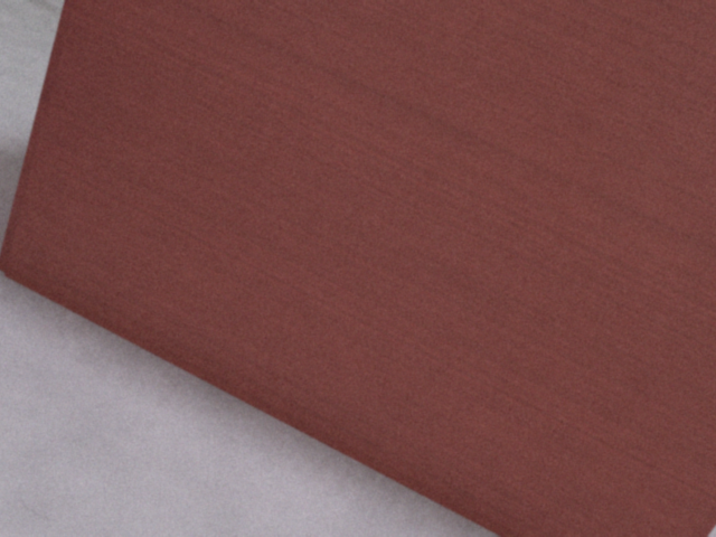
Q: Looking at this photo, what's the depth of the spot at pixel 687,147? [centimetres]
A: 32.7
Q: Please tell me the depth of the spot at pixel 251,279 as seen from the camera. [centimetres]
A: 39.5
Q: I want the one farther from the camera, the spot at pixel 59,173 or the spot at pixel 679,286.
A: spot at pixel 59,173
